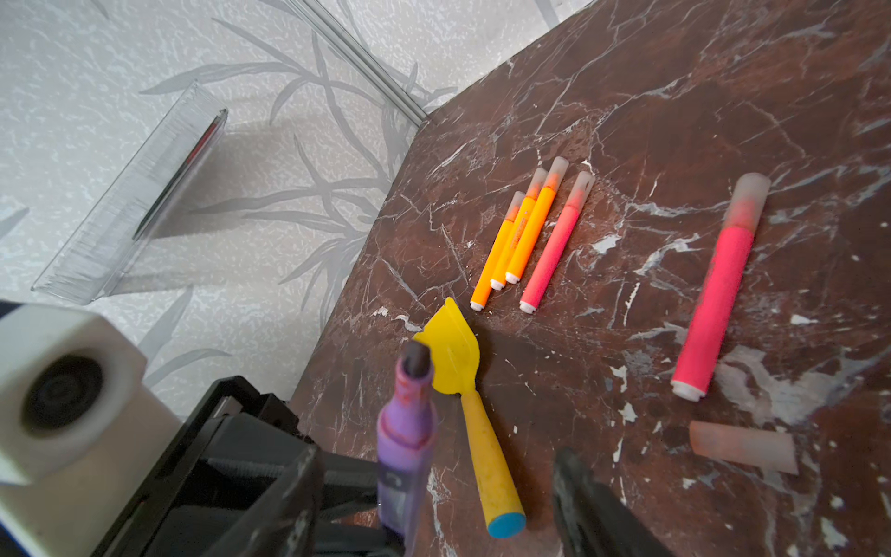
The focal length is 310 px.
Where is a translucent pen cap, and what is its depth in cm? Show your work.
Pixel: (750, 192)
Endpoints: (739, 227), (756, 173)
Span in pixels = √((756 - 739)² + (227 - 173)²) = 57 px
Real span ≈ 3.3 cm
Distance = focal length × real span / span in pixels = 310 × 3.3 / 57 = 17.9 cm
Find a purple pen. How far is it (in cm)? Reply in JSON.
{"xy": [406, 420], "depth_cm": 7.8}
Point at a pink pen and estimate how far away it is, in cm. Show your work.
Pixel: (691, 378)
Endpoints: (685, 398), (758, 173)
Span in pixels = √((758 - 685)² + (398 - 173)²) = 237 px
Real span ≈ 13.4 cm
Distance = focal length × real span / span in pixels = 310 × 13.4 / 237 = 17.5 cm
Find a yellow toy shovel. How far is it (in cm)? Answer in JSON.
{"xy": [447, 333], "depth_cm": 33.7}
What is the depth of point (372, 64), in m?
0.735
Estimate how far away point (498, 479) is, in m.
0.209
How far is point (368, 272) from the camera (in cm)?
61.3
